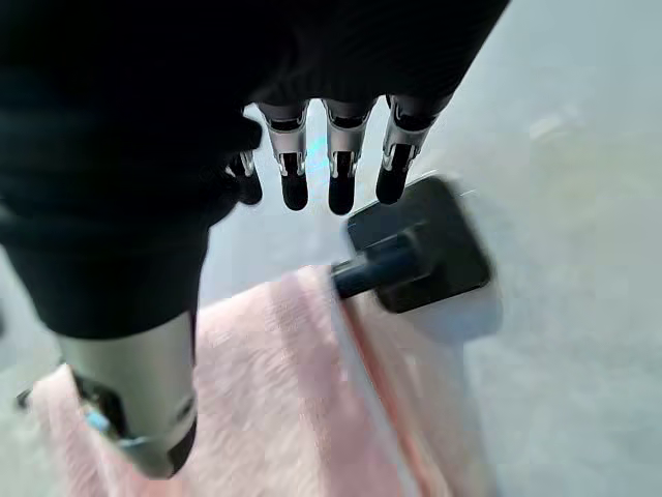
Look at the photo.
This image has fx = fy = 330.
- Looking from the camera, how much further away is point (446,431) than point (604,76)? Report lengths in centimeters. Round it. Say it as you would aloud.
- five centimetres
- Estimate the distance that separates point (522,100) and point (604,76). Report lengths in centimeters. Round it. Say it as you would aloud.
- four centimetres
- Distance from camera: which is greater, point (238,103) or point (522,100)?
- point (522,100)
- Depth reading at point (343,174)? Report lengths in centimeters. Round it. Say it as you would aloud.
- fifteen centimetres
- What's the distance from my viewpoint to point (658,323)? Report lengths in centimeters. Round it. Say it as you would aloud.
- sixteen centimetres
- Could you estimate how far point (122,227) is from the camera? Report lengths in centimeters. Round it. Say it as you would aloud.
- six centimetres
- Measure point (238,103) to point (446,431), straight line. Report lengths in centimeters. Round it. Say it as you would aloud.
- twenty-two centimetres
